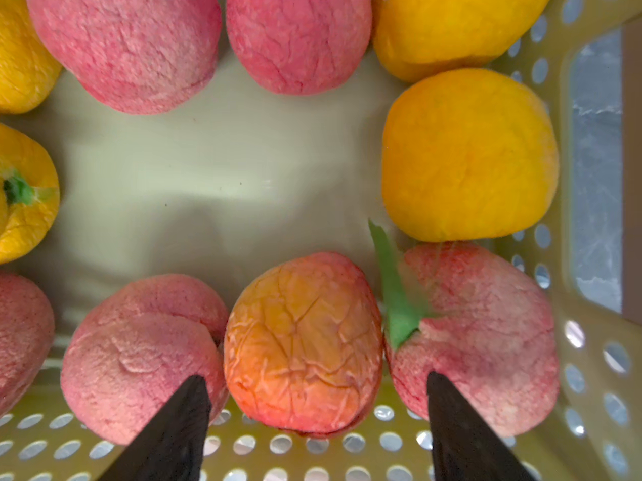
**Question:** Could a parallel gripper set to 0.1 m close around the peach at x=304, y=347? Answer yes or no.
**Answer:** Yes

**Question:** Is the basket farther from the camera than the peach at x=304, y=347, or is it the other way around?
**Answer:** basket

